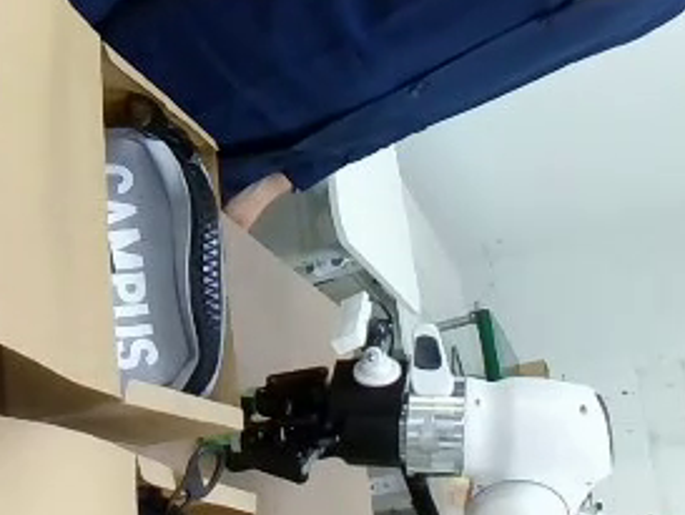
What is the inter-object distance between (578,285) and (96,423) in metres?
3.528

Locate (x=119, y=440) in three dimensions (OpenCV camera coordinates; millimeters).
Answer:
(-161, 130, 631)

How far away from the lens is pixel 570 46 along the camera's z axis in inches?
35.24

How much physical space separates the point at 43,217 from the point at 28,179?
0.025 m

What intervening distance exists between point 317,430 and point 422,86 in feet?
1.225

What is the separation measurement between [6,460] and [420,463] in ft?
1.396

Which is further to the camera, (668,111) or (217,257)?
(668,111)

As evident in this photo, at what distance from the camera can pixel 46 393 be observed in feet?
1.732

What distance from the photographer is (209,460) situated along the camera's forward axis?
583 mm

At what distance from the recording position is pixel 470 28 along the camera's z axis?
85.7cm

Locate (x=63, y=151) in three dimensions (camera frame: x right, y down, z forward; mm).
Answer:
(-152, -59, 480)

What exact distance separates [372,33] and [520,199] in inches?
118.63

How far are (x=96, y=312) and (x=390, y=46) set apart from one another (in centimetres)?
47.6

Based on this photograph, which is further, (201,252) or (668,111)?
(668,111)

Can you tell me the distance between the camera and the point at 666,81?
318.5 cm

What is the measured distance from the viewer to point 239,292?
950mm

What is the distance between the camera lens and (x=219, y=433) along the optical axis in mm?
644

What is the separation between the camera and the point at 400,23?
2.771ft

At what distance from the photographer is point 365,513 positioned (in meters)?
1.215

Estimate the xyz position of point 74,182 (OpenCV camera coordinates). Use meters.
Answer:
(-0.149, -0.043, 0.490)
